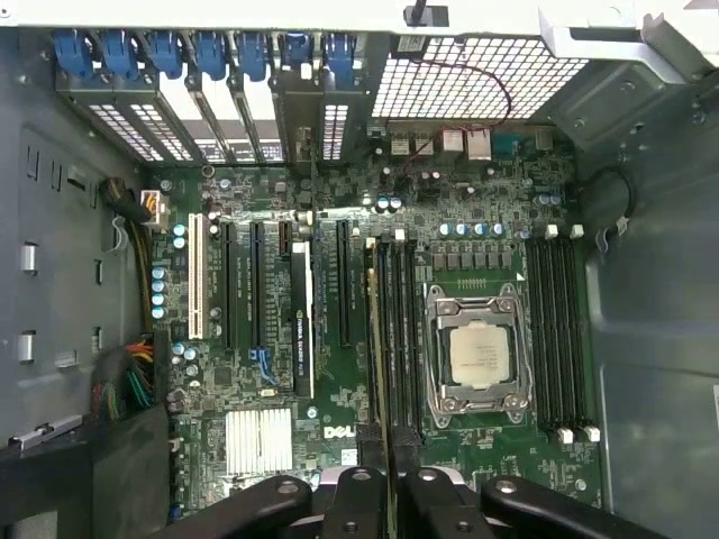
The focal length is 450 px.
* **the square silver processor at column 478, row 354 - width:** 1.8 in.
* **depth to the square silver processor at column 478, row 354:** 12.7 in.
